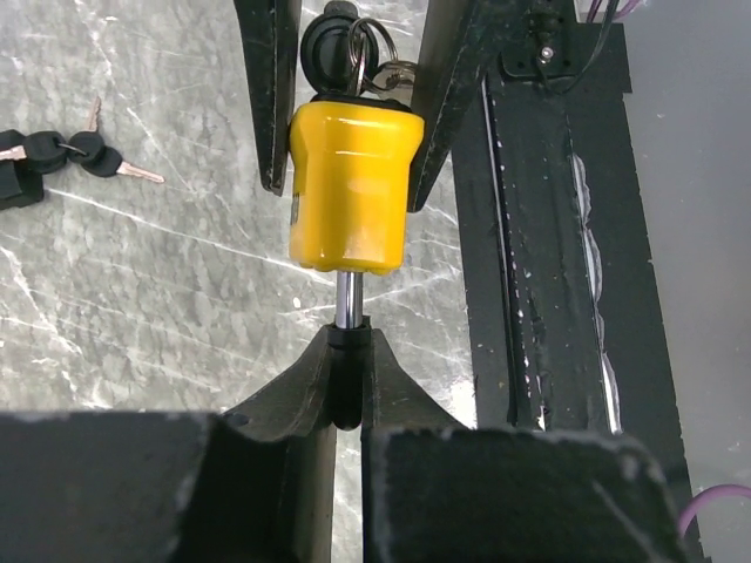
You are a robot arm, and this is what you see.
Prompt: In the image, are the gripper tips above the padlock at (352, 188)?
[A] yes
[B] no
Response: B

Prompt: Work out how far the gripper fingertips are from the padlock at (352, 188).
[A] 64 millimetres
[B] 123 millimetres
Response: A

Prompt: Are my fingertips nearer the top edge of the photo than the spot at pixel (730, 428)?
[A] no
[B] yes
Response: B

